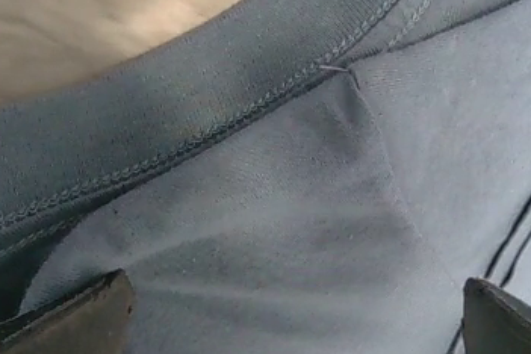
<question>left or right of the jaws: the dark slate blue-grey t-shirt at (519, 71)</question>
<answer>Right.</answer>
<question>How far must I push the gripper forward so the fingertips line up with the dark slate blue-grey t-shirt?</question>
<answer>Approx. 6cm.</answer>
